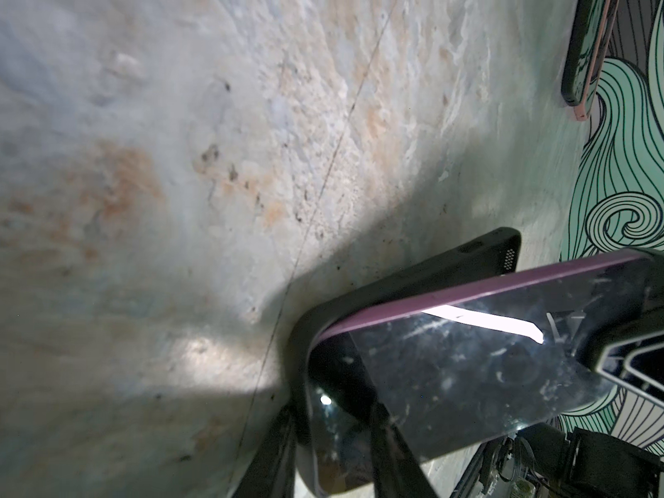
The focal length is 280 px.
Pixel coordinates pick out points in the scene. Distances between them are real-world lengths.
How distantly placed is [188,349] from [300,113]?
2.54 inches

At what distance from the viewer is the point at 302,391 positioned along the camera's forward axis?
0.084m

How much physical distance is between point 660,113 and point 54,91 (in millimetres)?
772

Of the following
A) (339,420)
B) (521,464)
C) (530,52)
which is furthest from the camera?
(521,464)

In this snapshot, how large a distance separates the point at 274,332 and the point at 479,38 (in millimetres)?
170

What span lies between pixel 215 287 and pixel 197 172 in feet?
0.084

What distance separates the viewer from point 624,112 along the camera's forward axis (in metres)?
0.511

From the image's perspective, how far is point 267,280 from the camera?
0.080 meters

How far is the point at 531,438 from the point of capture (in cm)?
37.6

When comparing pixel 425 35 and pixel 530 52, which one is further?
pixel 530 52

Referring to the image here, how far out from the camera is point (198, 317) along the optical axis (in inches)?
2.66

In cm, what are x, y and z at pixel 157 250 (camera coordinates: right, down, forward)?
(-3.7, 0.0, 5.9)

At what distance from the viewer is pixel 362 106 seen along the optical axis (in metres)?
0.096

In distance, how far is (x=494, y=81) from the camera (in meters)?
0.171

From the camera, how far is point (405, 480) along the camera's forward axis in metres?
0.061

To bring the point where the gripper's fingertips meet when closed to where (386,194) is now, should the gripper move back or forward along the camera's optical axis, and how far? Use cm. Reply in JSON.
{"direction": "forward", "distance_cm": 2.1}

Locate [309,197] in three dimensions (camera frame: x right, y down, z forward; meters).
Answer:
(-0.007, -0.015, 0.086)

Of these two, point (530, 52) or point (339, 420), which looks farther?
point (530, 52)

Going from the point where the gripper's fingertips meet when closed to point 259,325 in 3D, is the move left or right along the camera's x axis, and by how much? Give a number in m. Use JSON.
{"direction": "left", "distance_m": 0.020}

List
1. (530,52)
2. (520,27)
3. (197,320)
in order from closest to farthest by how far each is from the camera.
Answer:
(197,320)
(520,27)
(530,52)

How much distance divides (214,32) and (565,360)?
161 millimetres

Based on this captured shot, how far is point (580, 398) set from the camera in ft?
0.410

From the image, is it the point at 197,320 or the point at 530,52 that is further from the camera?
the point at 530,52

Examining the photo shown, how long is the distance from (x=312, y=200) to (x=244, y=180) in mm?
23

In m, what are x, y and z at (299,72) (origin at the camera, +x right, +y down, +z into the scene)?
(-0.009, -0.044, 0.077)

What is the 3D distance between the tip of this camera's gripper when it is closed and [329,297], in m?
0.038

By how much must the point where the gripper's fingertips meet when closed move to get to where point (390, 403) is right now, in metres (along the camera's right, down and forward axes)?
(0.021, -0.003, 0.002)
